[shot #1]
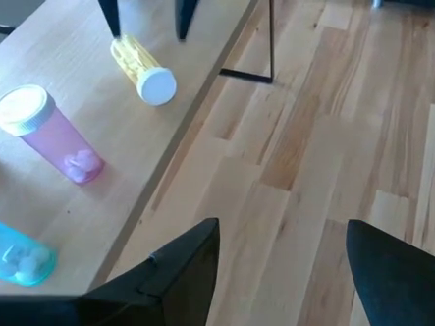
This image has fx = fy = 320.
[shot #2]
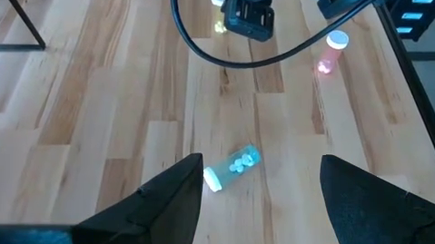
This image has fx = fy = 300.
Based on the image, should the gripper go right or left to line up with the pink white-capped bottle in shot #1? Left
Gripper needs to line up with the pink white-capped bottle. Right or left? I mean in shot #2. Right
